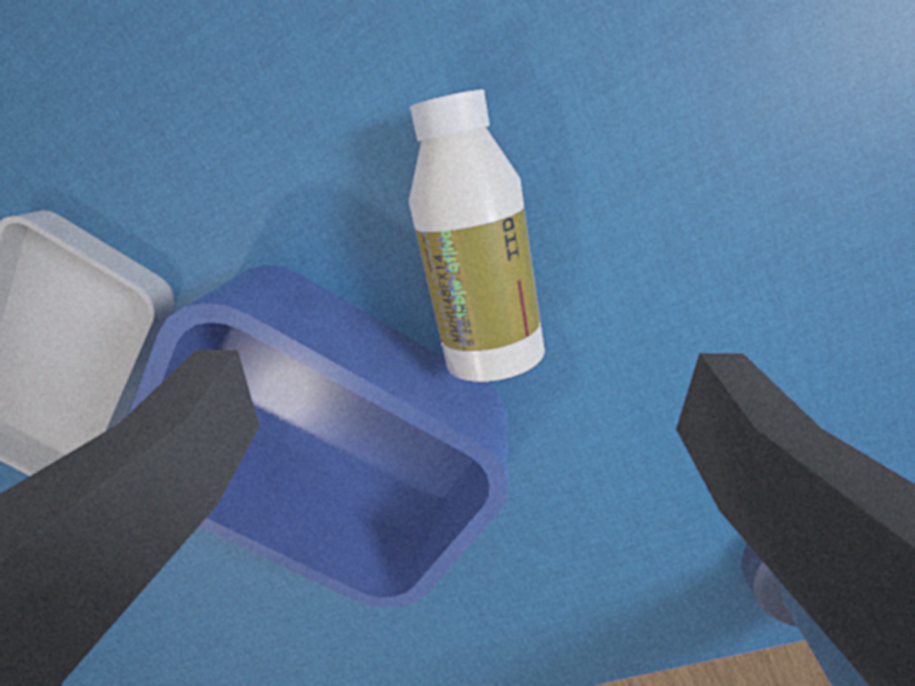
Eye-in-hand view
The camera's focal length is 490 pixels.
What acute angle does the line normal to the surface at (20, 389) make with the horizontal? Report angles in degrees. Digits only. 90
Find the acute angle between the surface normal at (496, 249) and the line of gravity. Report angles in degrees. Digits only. 27
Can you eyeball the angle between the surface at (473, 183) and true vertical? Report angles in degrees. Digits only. 60
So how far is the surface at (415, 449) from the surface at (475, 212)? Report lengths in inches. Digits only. 6.1
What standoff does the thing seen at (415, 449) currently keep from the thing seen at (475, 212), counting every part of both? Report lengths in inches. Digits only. 0.4
